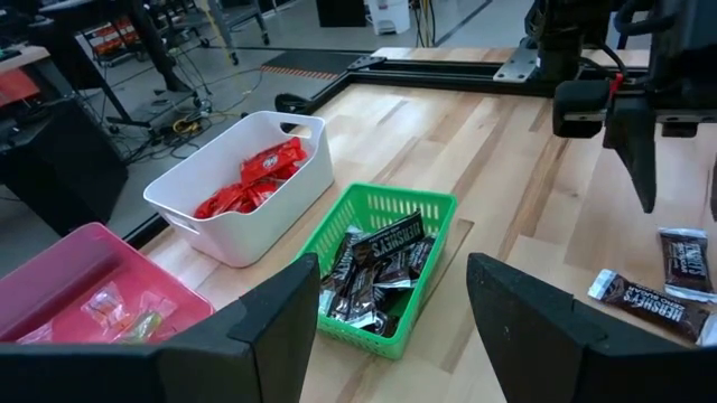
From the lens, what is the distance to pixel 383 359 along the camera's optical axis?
0.937ft

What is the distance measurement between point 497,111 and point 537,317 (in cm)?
51.5

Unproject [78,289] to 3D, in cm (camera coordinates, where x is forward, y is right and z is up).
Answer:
(41.3, -32.6, -9.7)

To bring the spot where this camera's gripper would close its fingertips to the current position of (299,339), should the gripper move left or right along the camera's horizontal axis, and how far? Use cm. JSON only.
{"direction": "left", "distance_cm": 2.5}

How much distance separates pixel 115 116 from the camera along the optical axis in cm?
329.2

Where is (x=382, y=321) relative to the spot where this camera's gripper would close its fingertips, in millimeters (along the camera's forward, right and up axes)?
(164, 6, -69)

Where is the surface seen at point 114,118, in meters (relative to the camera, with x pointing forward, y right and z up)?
(3.194, -2.196, 0.771)

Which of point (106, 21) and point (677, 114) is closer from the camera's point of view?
point (677, 114)

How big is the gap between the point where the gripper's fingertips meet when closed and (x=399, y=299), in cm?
19.1

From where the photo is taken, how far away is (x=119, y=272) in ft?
1.404

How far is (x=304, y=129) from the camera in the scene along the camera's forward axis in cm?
51.7

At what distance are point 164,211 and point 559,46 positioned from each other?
53.9cm

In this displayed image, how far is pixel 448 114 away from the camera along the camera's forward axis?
553 millimetres

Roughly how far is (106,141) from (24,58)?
27.00 inches

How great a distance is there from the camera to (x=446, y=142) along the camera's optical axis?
49.7 cm

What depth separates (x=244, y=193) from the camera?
46.0 cm

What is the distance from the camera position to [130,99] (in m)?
3.661

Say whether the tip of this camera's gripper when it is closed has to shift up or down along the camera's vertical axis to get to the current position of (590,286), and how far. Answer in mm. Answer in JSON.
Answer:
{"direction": "down", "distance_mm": 47}

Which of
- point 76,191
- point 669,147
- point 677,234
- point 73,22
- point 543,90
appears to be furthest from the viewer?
point 73,22

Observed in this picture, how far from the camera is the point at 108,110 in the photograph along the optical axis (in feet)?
10.938

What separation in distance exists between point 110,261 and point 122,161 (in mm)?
2709

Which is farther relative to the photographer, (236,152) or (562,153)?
(236,152)

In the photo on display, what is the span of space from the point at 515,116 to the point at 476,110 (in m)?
0.060

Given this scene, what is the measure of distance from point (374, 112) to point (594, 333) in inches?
22.64

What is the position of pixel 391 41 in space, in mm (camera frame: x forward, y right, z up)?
(3519, 289, 1585)

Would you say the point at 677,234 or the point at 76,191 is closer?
the point at 677,234

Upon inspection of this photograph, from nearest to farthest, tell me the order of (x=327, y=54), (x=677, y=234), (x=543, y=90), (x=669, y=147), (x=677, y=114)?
(x=677, y=114), (x=677, y=234), (x=669, y=147), (x=543, y=90), (x=327, y=54)
